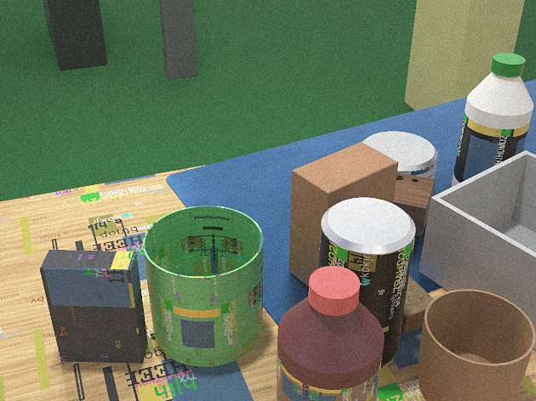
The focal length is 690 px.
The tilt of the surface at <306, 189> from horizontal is 90°.
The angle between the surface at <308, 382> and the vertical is 1°.
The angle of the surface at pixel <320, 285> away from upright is 90°.
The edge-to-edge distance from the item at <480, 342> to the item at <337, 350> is 45 mm.
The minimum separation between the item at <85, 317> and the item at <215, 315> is 6 mm.
